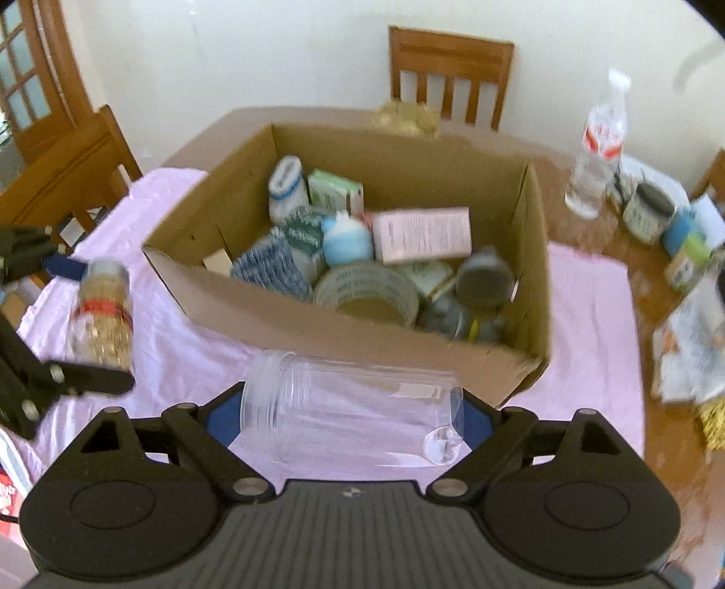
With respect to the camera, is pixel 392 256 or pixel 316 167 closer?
pixel 392 256

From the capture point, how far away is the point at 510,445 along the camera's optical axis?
6.9cm

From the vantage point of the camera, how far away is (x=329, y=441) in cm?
11.5

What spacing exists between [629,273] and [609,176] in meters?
0.131

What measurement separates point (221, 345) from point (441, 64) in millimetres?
997

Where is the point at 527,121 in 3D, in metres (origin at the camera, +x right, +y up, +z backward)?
(0.581, 0.623, -0.868)

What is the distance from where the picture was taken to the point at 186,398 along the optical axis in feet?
0.851

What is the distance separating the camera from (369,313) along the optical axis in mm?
297

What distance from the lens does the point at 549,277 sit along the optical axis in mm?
184

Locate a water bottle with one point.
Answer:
(599, 145)

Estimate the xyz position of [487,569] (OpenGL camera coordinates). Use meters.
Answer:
(0.019, -0.037, -0.034)

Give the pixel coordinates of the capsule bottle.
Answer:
[101, 317]

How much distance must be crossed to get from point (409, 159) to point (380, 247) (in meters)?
0.116

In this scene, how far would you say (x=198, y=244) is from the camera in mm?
281

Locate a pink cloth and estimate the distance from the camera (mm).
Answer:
(585, 317), 286 mm

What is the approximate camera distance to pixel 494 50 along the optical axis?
0.707 metres

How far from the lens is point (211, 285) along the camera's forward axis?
209 millimetres

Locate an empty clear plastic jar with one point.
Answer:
(353, 407)

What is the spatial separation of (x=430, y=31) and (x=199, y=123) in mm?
1076

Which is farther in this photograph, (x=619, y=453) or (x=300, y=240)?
(x=300, y=240)

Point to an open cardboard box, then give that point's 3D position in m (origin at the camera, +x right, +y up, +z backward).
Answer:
[316, 326], at (-0.020, -0.009, -0.197)

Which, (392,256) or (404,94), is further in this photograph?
(404,94)
